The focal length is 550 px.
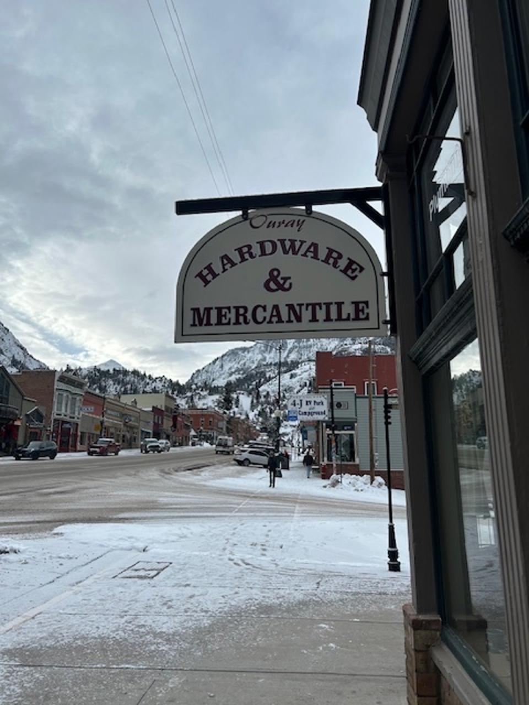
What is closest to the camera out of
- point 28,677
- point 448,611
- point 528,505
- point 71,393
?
point 528,505

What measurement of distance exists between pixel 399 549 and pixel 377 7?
27.7ft

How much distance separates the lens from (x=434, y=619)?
3588 millimetres

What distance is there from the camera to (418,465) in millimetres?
3791

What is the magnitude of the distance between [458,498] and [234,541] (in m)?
7.38

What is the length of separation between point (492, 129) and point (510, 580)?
1823mm

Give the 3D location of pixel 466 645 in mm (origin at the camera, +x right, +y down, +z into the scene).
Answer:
(1185, 1718, 3211)

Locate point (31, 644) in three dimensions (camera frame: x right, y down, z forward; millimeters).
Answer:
(-2128, 2666, 4992)

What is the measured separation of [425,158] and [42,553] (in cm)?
829

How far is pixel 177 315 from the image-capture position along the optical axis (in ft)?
13.8

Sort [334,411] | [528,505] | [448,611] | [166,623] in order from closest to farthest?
[528,505] < [448,611] < [166,623] < [334,411]

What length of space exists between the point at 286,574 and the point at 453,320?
5863mm

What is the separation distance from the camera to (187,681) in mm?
4297

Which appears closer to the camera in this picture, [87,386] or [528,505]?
[528,505]

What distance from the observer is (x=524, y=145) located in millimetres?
2270

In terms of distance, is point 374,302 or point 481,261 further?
point 374,302

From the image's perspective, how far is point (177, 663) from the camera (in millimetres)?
4613

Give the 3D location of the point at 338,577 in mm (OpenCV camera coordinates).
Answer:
(1032, 3134, 7621)

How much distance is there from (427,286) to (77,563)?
280 inches

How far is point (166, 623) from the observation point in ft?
18.4

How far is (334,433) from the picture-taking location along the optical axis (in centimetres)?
2725

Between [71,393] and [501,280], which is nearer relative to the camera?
[501,280]

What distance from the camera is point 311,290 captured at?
4066mm
